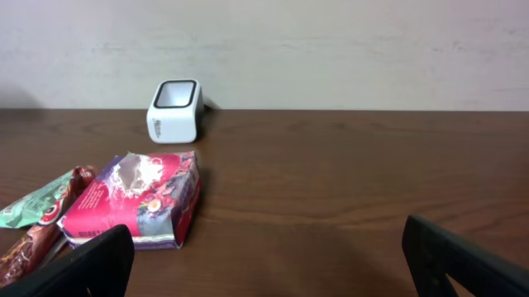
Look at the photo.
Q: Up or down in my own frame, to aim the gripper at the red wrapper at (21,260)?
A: down
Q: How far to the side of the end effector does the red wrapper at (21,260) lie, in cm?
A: 23.8cm left
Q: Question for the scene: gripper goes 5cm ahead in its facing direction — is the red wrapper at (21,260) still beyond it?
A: yep
